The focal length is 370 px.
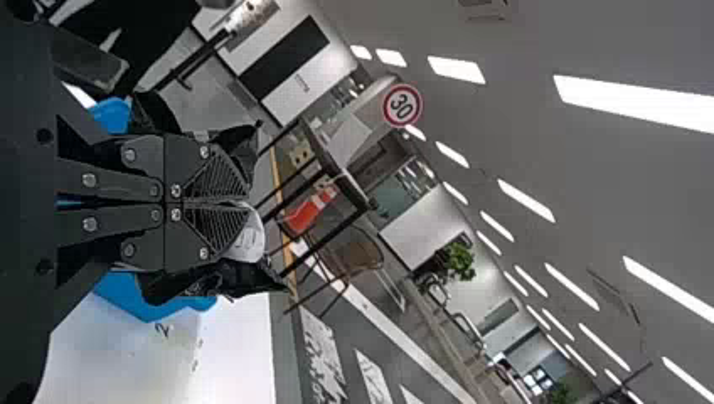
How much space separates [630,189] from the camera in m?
3.048

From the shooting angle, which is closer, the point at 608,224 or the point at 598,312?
the point at 608,224

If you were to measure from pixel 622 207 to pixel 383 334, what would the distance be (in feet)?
9.021

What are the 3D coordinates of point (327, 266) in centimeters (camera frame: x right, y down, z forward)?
(-24.9, 47.9, 264.6)

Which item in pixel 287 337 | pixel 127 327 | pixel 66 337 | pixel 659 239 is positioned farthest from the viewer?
pixel 659 239

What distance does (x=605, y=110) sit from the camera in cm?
255.4

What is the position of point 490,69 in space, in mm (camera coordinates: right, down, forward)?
(1278, -1300, 3615)

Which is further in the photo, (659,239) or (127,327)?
(659,239)

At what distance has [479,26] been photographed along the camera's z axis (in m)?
3.291

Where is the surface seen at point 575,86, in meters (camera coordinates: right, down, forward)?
(1.573, -0.843, 2.680)

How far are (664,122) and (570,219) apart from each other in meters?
2.254

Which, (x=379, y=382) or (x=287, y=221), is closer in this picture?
(x=379, y=382)

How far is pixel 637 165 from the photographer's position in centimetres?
279.4

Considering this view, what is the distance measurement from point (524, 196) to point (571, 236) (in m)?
0.755

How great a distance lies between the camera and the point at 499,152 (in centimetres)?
471.2

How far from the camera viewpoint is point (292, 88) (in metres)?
7.250

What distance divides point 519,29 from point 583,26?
610 millimetres

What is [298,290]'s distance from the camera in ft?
9.931

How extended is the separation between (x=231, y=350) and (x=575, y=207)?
429.8cm

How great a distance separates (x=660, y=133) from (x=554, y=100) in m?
0.858

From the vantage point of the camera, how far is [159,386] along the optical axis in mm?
376

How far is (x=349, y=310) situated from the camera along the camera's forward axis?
12.498 feet

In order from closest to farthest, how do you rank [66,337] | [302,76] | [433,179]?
[66,337] → [302,76] → [433,179]
